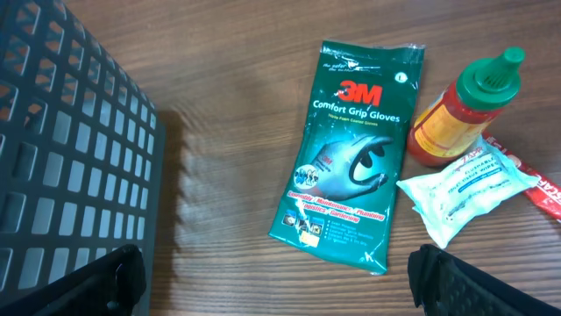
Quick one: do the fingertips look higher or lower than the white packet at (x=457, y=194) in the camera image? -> lower
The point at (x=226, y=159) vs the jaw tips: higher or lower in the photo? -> higher
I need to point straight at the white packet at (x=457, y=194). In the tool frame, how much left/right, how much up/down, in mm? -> 189 right / 96 down
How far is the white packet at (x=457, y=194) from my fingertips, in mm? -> 282
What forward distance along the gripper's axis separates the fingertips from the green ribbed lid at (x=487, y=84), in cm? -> 14.5
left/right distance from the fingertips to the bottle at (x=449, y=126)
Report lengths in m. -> 0.155 right
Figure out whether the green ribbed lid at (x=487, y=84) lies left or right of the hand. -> right
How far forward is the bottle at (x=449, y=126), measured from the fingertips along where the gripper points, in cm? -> 17.7
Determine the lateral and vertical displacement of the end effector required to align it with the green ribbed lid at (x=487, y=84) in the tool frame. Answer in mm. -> 156 right / 29 up
